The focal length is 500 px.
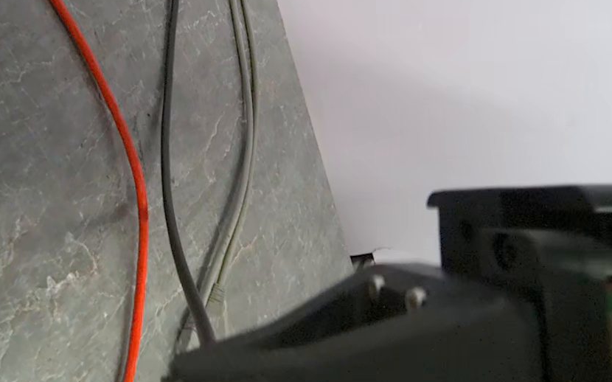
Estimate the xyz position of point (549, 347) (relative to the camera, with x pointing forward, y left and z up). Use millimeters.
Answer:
(118, -47, -29)

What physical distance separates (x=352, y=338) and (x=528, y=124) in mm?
610

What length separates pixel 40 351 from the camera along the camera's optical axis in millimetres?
225

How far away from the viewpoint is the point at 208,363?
12.3 centimetres

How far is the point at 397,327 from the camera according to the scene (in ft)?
0.398

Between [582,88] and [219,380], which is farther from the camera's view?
[582,88]

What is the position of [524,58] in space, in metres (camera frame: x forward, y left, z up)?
(0.649, -0.247, 0.150)

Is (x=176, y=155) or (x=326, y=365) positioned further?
(x=176, y=155)

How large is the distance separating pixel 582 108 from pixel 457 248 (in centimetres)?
56.0

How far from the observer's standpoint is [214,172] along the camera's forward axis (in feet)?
1.329

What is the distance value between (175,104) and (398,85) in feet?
1.296

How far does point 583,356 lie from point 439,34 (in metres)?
0.593

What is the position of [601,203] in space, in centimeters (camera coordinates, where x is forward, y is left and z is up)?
(12.6, -6.1, -0.1)

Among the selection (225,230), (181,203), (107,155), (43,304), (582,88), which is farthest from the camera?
(582,88)

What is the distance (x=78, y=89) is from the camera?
0.274m

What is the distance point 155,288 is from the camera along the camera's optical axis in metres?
0.310

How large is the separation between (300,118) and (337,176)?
156mm

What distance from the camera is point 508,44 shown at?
0.648 metres

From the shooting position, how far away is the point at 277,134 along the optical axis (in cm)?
53.8

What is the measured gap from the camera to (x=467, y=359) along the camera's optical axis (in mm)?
116

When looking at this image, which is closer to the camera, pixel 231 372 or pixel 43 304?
pixel 231 372

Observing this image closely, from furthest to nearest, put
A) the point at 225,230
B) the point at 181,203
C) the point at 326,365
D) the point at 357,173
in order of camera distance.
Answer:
the point at 357,173 → the point at 225,230 → the point at 181,203 → the point at 326,365

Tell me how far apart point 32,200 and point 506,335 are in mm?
213
